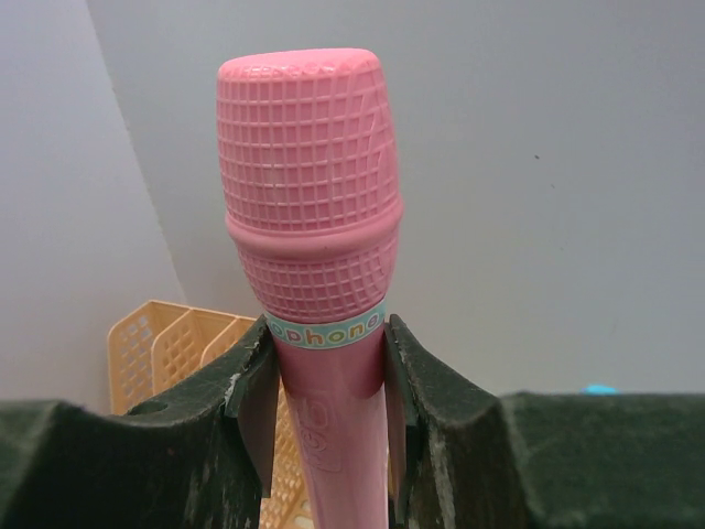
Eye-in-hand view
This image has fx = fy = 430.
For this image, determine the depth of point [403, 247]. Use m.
0.513

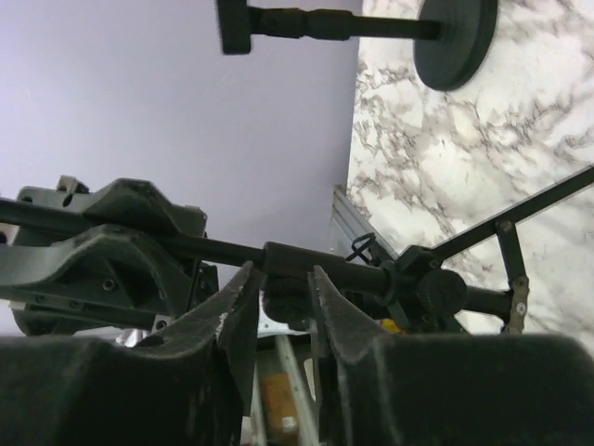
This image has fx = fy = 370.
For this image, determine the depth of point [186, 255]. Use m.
0.164

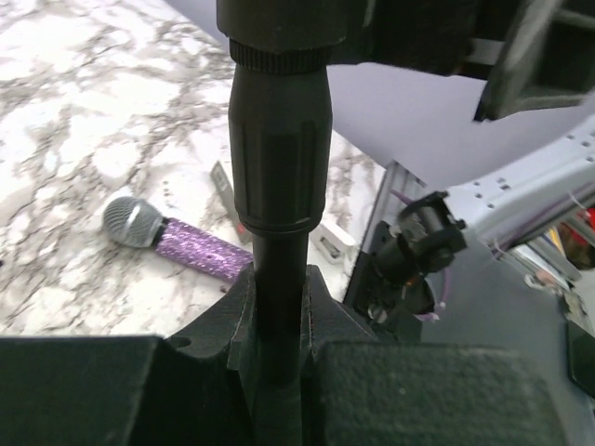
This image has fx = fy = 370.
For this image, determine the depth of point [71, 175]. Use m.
0.392

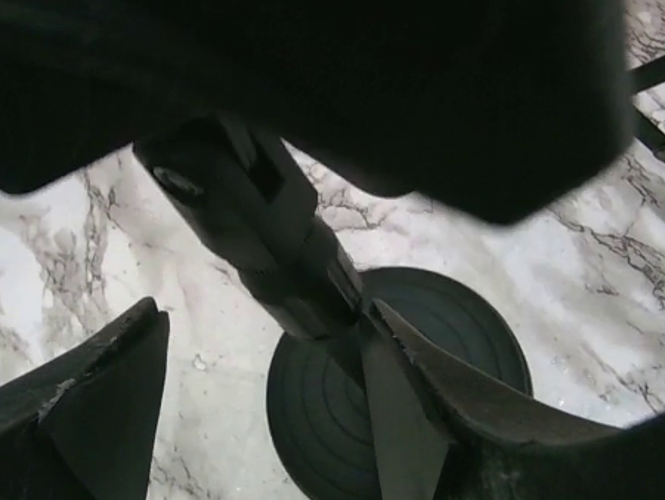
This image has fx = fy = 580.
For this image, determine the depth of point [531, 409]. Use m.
0.082

